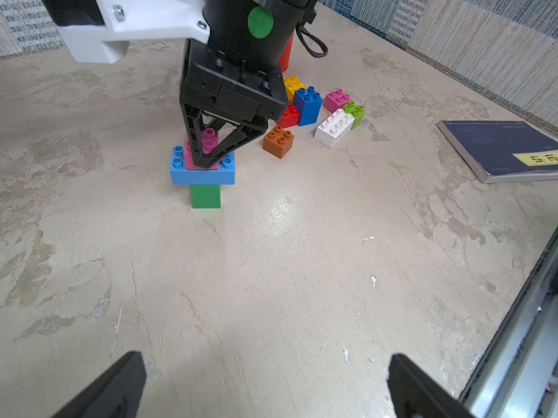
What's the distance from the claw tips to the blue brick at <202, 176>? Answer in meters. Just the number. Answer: 0.193
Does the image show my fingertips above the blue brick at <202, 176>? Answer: no
